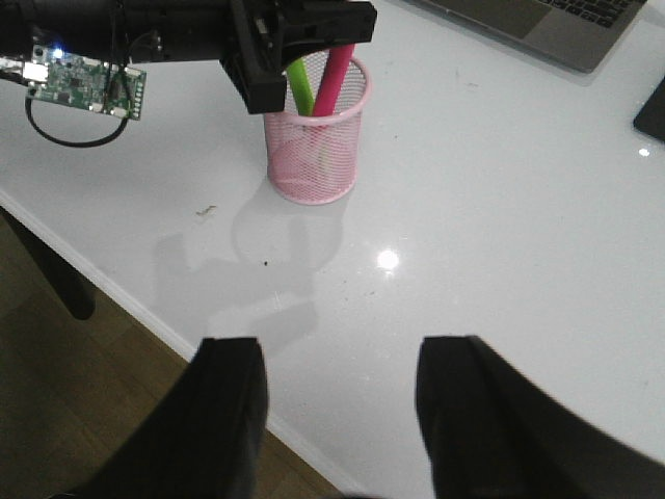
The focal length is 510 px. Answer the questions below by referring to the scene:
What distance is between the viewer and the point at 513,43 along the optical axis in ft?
1.924

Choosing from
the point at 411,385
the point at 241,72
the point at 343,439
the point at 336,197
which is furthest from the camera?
the point at 336,197

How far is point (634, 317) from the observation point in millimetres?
397

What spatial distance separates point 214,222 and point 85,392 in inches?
35.98

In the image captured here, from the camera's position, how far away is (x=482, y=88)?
1.790ft

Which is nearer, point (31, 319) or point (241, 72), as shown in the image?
point (241, 72)

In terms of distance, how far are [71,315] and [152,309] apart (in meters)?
1.003

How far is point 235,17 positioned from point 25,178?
29.4cm

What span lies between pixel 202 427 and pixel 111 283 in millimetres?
351

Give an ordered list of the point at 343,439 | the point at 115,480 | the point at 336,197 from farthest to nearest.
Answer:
the point at 336,197, the point at 343,439, the point at 115,480

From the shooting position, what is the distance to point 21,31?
0.862 feet

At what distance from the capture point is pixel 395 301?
15.65 inches

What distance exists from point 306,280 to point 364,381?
92 mm

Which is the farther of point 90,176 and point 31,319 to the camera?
point 31,319

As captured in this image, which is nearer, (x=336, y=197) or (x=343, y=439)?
(x=343, y=439)

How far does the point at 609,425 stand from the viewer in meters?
0.349

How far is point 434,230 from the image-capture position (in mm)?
438

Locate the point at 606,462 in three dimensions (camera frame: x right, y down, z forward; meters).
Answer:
(0.038, 0.031, 0.071)

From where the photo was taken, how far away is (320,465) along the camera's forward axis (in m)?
0.330

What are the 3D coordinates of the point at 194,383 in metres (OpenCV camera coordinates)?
(-0.025, 0.027, 0.095)

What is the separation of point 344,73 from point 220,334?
0.693ft

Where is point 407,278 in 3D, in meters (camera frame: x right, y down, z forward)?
(0.063, 0.033, 0.410)

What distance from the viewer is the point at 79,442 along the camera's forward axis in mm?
1089
